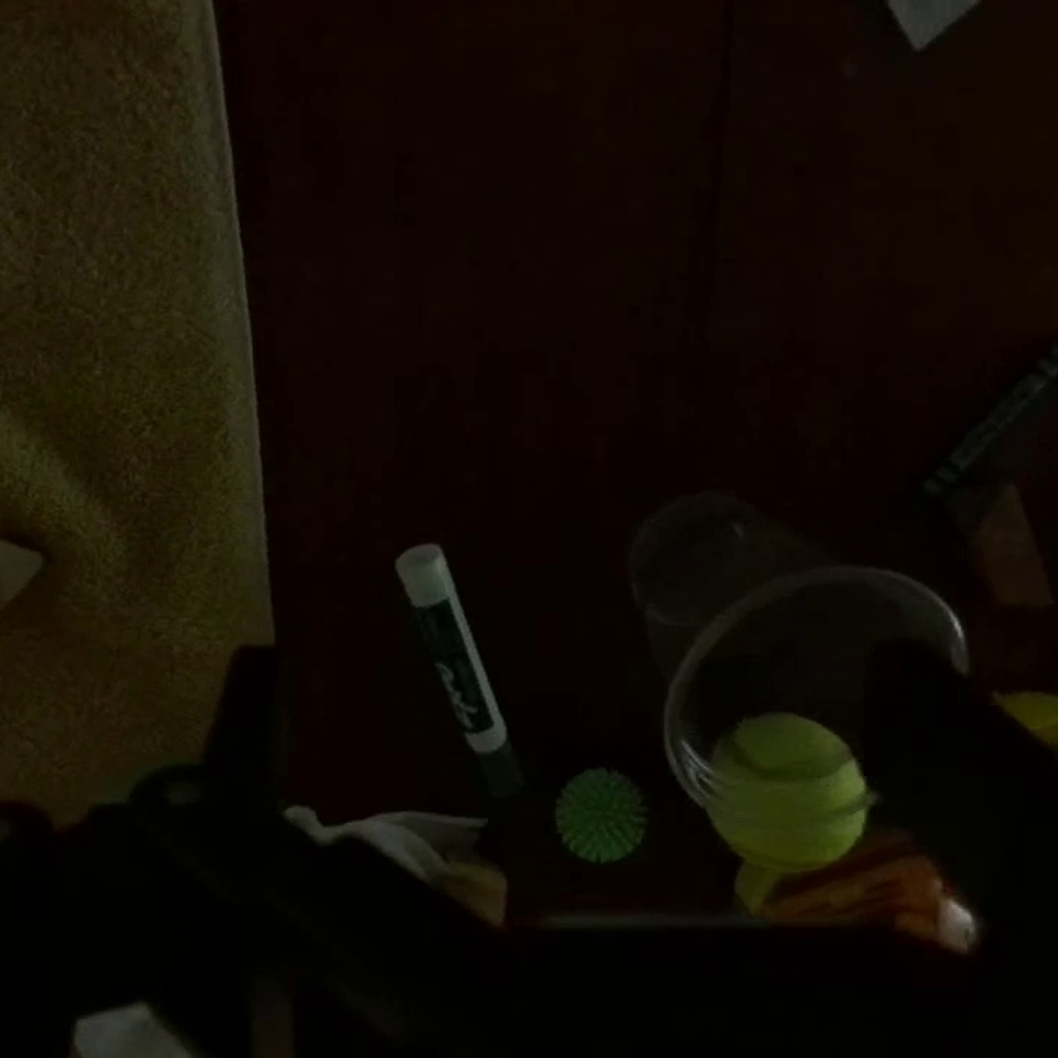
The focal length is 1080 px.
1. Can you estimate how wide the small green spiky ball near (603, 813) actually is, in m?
0.041 m
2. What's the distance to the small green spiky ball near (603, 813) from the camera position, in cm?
45.8 cm
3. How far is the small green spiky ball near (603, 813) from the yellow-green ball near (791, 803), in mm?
76 mm
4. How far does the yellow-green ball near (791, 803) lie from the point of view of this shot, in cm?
42.5 cm
